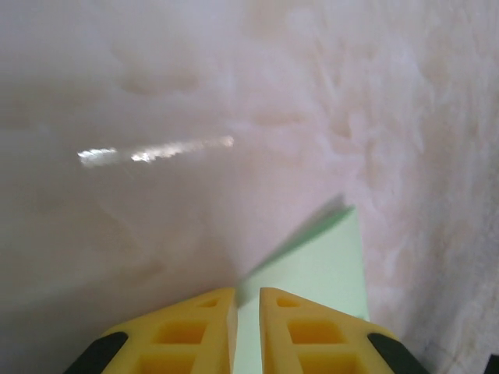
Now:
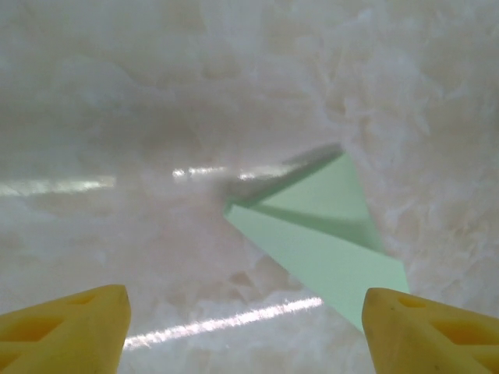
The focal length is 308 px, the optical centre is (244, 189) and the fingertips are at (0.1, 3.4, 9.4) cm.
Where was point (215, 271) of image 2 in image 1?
out of view
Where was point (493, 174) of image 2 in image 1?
[461, 185]
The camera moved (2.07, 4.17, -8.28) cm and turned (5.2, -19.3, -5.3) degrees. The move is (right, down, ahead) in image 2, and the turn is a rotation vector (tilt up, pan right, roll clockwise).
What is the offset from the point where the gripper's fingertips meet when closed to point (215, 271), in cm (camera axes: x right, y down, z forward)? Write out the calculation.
Same point in image 1: out of view, so can't triangulate
Depth ≈ 17.0 cm
Right of the camera = (x - centre x) * depth / focal length = (215 - 244) * 17.0 / 308 = -1.6 cm
Down from the camera = (y - centre y) * depth / focal length = (271 - 189) * 17.0 / 308 = 4.5 cm
From the fingertips = (right, down, depth) - fingertips = (-1.6, 4.5, 17.0) - (0.1, 3.4, 9.4) = (-1.7, 1.1, 7.6) cm
Would the fingertips close on that exact spot? no
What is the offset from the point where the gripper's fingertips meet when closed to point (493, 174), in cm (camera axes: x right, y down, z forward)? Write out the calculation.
Same point in image 1: (461, 185)
Lens distortion: small
With the camera's turn undone = (461, 185) rotated by (-5.2, 19.3, 5.3) degrees = (676, 252)
Parallax in x = 676 - 493 = 183 px
Pixels from centre = 676 - 244 = 432 px
Depth = (focal length * move right - pixels from centre * move ahead) / parallax = (308 * 2.07 - 432 * (-8.28)) / 183 = (637.56 - (-3576.96)) / 183 = 4214.52 / 183 = 23.0 cm
Right of the camera ≈ 18.8 cm
Down from the camera ≈ -1.1 cm
From the fingertips = (right, down, depth) - fingertips = (18.8, -1.1, 23.0) - (0.1, 3.4, 9.4) = (18.7, -4.5, 13.6) cm
Would the fingertips close on that exact spot? no
